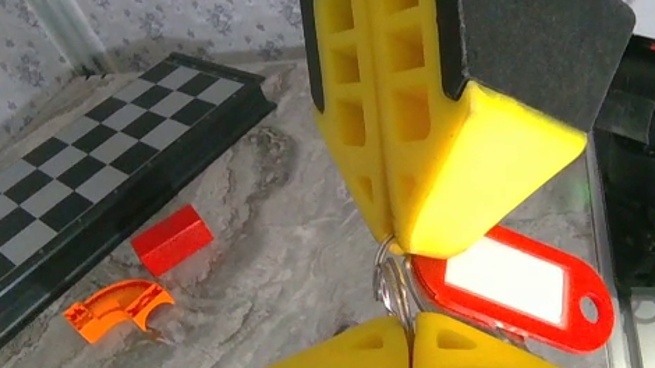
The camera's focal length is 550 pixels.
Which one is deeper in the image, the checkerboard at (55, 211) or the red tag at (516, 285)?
the checkerboard

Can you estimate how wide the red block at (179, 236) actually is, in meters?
The red block at (179, 236): about 0.039 meters.

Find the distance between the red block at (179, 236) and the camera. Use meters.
Its depth is about 0.478 meters.

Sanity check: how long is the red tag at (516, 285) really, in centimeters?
That's around 4.0 centimeters.

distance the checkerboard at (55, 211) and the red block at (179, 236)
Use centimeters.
Somewhere around 13.9 centimeters.

